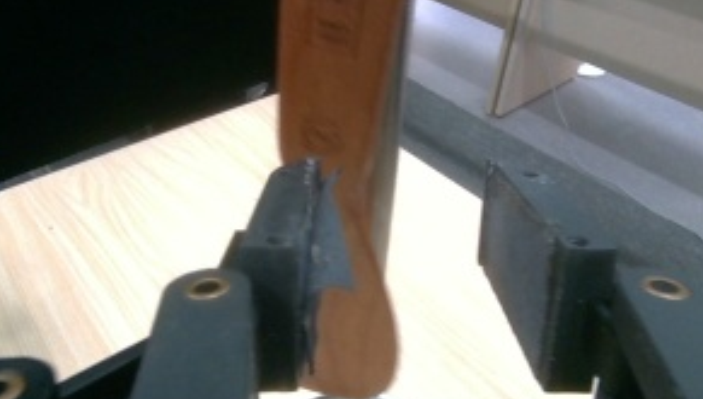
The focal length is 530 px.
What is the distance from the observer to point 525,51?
7.027ft

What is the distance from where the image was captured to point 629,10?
1.700m

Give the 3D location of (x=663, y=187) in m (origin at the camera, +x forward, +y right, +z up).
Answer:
(2.076, 1.242, 0.049)

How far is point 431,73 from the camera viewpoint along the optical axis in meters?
2.542

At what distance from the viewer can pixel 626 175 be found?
83.20 inches

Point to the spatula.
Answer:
[344, 56]

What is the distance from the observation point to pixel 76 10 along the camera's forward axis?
0.726 metres

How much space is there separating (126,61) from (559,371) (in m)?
0.859

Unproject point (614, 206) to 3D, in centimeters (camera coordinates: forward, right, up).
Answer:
(196.4, 98.8, -2.6)

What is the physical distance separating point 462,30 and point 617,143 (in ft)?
3.593

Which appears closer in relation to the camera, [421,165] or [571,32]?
[421,165]

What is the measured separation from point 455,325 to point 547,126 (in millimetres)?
2067

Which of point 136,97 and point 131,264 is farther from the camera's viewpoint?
point 136,97

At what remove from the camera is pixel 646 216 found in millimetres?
1937

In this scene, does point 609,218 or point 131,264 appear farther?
point 609,218

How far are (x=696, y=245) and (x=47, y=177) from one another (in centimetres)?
200.3

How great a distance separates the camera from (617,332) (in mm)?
69

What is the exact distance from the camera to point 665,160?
7.239 ft
